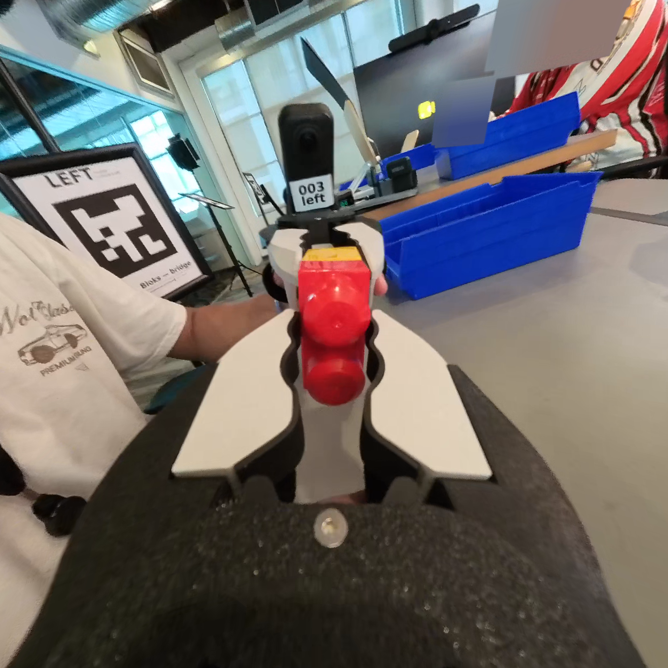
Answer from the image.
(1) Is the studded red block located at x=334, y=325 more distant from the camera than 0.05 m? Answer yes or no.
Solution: yes
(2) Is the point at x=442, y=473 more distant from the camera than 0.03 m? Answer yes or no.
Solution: yes
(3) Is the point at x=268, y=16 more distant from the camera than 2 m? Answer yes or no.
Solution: yes
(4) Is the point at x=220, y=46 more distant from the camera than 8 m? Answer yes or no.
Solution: no
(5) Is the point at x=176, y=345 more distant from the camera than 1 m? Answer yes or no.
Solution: no
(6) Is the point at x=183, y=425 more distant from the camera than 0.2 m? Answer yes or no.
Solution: no
